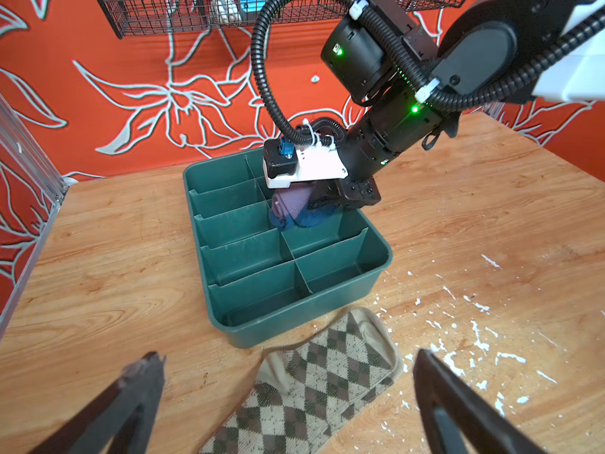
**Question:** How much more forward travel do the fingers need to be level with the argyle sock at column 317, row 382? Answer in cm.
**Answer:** 12.4 cm

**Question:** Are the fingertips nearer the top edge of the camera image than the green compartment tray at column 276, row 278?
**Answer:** no

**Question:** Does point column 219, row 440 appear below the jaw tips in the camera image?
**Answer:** yes

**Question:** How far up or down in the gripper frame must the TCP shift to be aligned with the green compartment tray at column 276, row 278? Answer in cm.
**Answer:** 13.9 cm down

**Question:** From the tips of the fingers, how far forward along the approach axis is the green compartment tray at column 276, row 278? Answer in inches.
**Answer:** 8.6 in

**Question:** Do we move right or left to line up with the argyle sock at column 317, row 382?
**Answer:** right

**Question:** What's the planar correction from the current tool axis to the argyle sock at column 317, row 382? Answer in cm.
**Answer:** 4.2 cm right, then 20.6 cm down

